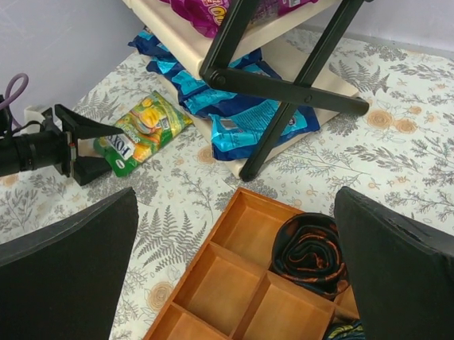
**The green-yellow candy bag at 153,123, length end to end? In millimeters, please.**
That's around 153 mm.

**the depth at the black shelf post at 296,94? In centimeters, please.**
About 44.7 cm from the camera.

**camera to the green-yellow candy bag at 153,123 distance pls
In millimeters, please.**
Looks like 629 mm.

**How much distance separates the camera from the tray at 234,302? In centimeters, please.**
43.1 cm, roughly.

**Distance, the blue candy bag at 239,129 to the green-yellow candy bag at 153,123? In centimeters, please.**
It comes to 19.6 cm.

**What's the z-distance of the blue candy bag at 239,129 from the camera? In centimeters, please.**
Roughly 51.4 cm.

